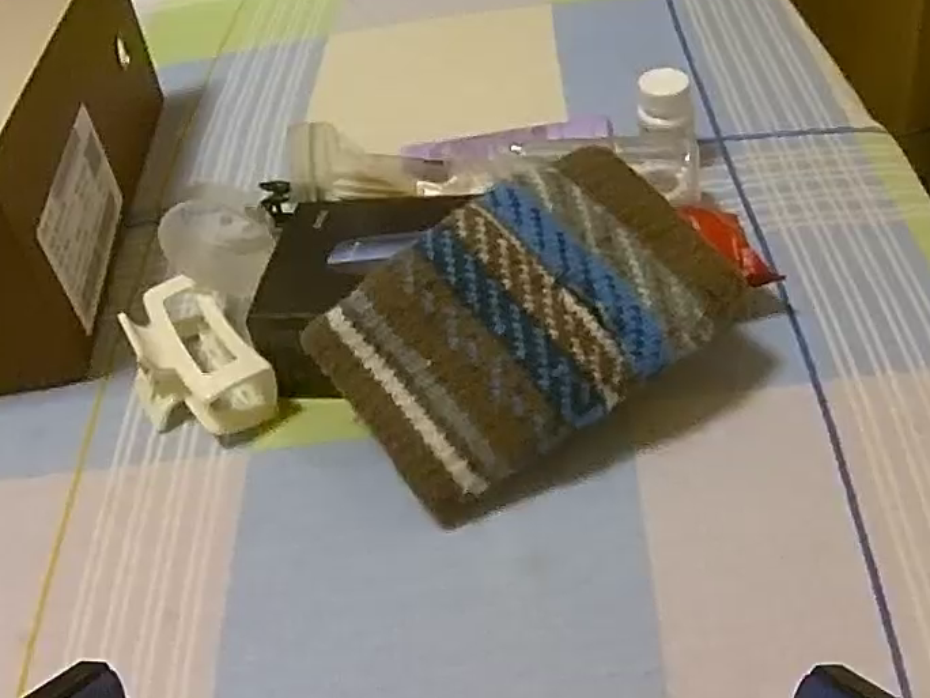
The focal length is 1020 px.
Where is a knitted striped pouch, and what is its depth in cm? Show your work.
Pixel: (526, 313)
Endpoints: (371, 430), (674, 208)
Apparent size = √((674 − 371)² + (430 − 208)²) = 376 px
Actual size ≈ 13.6 cm
Distance = focal length × actual size / apparent size = 1020 × 13.6 / 376 = 36.9 cm
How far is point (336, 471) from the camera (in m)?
0.382
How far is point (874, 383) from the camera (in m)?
0.373
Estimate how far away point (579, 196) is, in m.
0.361
